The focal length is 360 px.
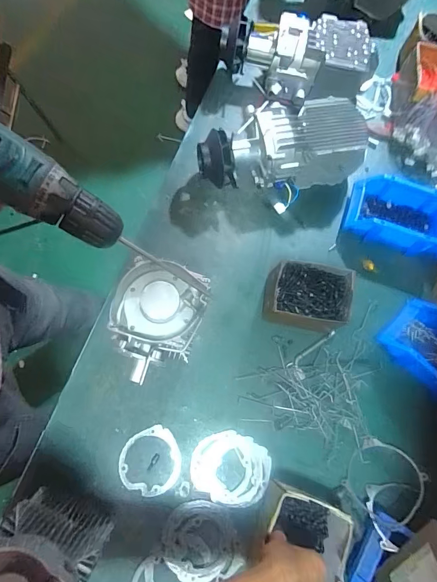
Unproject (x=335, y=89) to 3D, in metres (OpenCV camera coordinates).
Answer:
(0.258, -0.444, 0.798)

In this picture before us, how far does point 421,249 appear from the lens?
708 mm

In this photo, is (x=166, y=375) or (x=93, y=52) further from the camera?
(x=93, y=52)

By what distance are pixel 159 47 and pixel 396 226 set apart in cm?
166.3

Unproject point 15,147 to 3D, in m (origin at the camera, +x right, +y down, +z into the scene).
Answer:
(-0.152, -0.107, 0.271)

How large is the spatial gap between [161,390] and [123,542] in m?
0.236

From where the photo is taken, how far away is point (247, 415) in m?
0.636

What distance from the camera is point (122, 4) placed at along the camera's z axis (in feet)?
6.325

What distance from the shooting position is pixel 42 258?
1519 millimetres

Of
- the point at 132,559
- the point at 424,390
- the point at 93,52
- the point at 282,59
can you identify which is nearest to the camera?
the point at 132,559

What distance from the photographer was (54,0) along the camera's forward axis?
6.411ft

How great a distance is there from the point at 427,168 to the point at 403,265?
26.6 cm

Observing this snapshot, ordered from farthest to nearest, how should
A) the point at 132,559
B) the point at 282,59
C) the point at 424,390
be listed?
the point at 282,59 > the point at 424,390 > the point at 132,559

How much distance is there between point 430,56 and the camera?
2.672ft

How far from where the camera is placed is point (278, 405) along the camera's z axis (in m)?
0.642

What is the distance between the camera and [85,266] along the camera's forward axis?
61.07 inches

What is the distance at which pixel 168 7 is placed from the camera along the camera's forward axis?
6.048ft

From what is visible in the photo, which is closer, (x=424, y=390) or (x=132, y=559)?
(x=132, y=559)

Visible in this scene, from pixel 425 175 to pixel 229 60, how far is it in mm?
505

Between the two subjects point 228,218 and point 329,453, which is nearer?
point 329,453

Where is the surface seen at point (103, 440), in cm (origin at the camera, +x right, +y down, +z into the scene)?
(-19.4, 25.4, 61.2)

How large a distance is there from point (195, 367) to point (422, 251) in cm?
49.4

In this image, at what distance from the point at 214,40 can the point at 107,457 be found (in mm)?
1272
